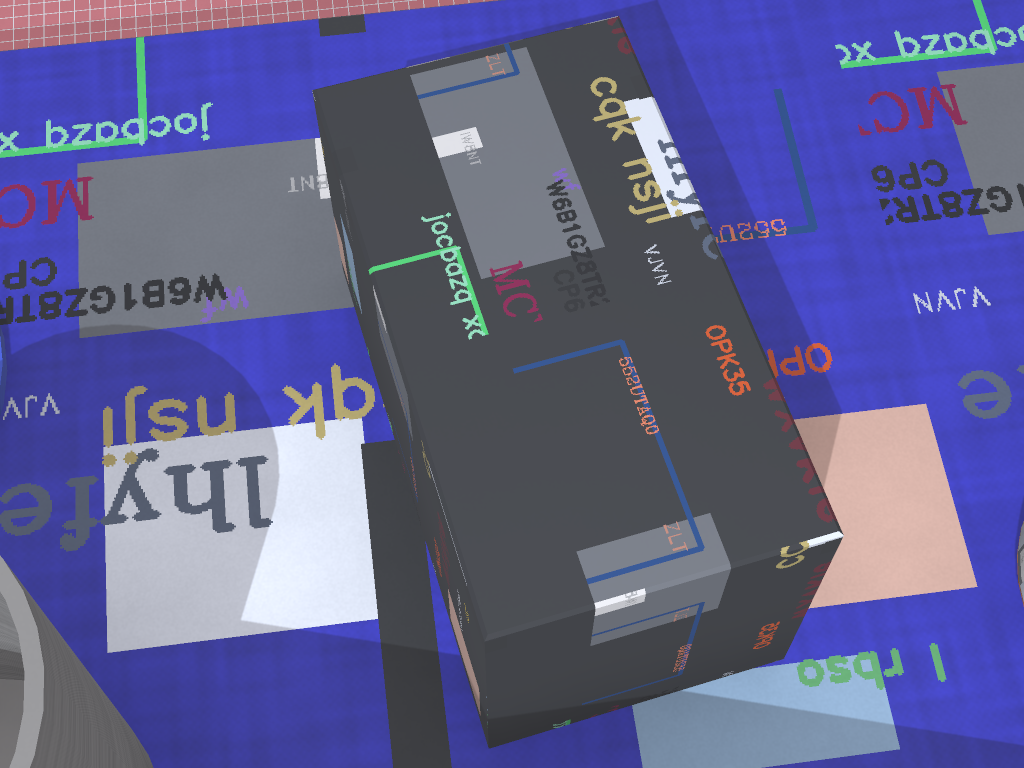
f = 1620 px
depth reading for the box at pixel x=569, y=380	0.304 m.
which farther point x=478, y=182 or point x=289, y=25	Point x=289, y=25.
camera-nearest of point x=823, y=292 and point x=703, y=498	Point x=703, y=498.
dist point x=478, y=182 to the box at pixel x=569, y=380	0.048 m.
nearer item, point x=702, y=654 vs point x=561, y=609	Point x=561, y=609.
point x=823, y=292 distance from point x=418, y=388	0.135 m.
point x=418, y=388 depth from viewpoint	0.303 m.
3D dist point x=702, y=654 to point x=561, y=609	0.058 m.
